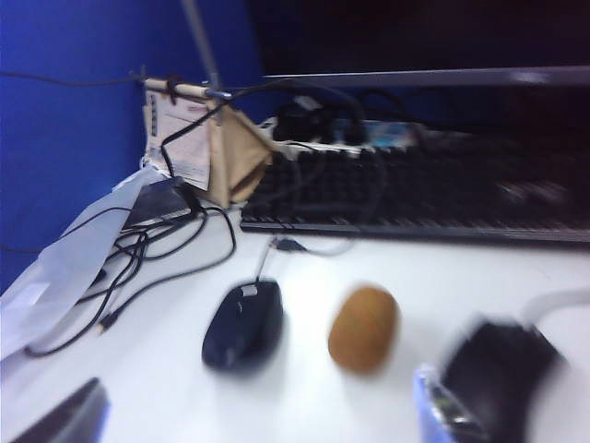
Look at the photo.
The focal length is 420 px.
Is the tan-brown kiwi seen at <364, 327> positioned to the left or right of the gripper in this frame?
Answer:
Right
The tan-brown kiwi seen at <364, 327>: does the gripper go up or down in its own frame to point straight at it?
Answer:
Down
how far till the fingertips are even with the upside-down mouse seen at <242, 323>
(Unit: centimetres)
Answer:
Approx. 19.3 cm
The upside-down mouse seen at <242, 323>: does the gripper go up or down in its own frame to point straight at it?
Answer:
Down
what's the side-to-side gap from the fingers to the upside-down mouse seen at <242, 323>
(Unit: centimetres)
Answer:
Left: 4.3 cm
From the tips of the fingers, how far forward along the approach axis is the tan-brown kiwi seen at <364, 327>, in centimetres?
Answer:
Approx. 16.1 cm
